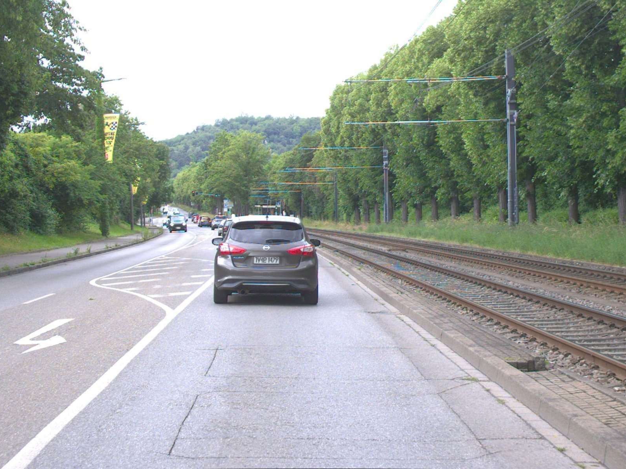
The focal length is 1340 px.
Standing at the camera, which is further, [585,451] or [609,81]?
[609,81]

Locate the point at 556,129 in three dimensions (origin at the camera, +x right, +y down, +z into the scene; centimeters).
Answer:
(1071, -458, 5884)

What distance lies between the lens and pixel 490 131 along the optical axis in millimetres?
72809

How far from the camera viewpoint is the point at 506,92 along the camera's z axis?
67777 mm

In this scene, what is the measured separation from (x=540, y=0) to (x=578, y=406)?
158ft

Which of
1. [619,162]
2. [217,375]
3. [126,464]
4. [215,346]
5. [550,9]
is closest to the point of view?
[126,464]

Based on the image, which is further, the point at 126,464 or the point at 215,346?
the point at 215,346

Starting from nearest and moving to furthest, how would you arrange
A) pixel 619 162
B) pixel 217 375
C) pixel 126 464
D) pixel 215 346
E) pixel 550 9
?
pixel 126 464 → pixel 217 375 → pixel 215 346 → pixel 619 162 → pixel 550 9

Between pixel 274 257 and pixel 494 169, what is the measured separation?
55.5 m

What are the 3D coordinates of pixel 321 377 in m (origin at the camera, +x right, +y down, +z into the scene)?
(0.08, 1.33, 12.53)

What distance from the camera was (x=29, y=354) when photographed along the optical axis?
14.5m

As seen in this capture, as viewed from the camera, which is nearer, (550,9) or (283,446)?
(283,446)

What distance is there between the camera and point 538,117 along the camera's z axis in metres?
65.8

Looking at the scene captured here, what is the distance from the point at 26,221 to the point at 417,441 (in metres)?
58.1

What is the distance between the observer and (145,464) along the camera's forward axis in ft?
26.9

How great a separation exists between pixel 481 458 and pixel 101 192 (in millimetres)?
72642

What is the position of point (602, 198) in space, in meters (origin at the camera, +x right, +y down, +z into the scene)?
(13.41, -1.64, 62.11)

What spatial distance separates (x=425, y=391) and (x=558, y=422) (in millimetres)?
2181

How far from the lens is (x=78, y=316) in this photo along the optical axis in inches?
789

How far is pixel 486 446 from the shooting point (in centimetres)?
892

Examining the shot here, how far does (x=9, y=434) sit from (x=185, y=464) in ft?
5.59

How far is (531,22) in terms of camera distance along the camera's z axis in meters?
56.6

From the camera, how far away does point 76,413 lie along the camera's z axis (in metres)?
10.1
